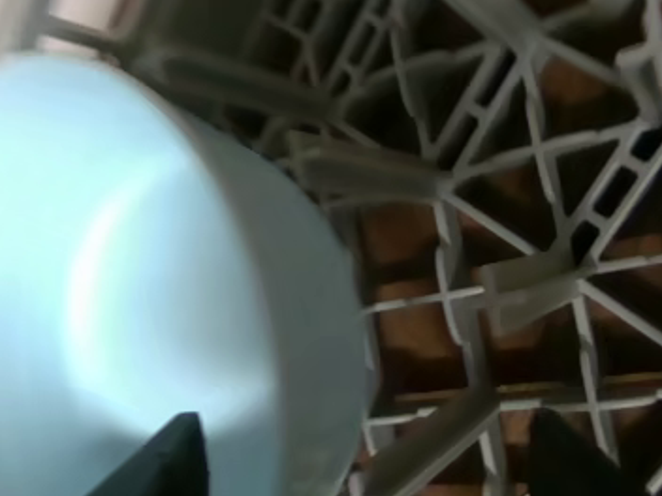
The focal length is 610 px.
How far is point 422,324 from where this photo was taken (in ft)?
0.692

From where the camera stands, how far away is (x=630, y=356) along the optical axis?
17.4 cm

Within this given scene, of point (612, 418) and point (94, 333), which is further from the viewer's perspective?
point (612, 418)

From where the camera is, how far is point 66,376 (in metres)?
0.151

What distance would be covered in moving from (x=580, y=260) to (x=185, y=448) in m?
0.129

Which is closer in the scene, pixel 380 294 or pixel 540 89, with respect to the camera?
pixel 540 89

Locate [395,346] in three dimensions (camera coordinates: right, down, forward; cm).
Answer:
(2.3, 3.5, 21.7)

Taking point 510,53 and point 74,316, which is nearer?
point 74,316

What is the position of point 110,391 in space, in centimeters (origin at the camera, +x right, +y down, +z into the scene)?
(-5.3, 3.4, 15.0)

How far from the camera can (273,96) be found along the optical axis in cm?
20.0

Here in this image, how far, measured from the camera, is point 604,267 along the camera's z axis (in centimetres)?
17.0

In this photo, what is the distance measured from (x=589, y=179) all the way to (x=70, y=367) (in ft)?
0.490

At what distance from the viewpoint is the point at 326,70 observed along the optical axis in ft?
0.735

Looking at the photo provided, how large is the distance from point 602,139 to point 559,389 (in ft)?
0.248

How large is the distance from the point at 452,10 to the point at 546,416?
152 millimetres

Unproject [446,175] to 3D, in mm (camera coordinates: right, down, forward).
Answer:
(37, -23, 193)

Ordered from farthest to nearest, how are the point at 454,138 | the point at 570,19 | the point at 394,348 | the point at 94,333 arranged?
the point at 394,348 → the point at 454,138 → the point at 570,19 → the point at 94,333

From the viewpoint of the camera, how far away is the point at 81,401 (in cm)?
15.0

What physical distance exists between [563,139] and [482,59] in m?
0.040

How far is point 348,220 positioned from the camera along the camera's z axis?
22.2cm

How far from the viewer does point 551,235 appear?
0.602 feet

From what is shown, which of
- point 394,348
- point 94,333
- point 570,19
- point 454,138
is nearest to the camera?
point 94,333
